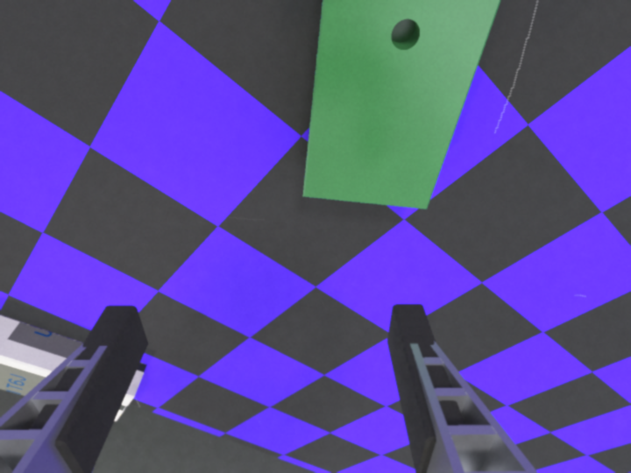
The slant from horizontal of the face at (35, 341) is 90°.
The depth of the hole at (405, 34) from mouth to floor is 7mm.
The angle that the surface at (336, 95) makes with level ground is 0°.
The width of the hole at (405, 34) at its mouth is 7mm.
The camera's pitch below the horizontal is 50°.
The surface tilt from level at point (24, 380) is 0°.
